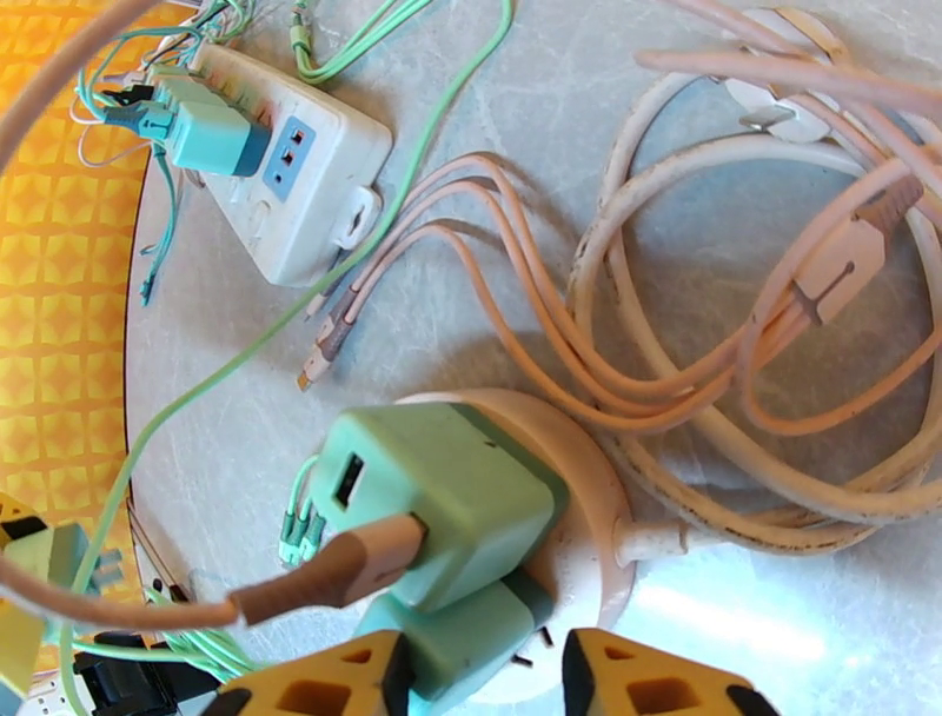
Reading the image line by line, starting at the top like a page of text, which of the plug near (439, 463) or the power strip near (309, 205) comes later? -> the plug
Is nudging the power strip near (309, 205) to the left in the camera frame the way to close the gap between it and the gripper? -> no
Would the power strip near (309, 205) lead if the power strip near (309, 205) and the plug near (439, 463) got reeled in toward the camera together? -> no
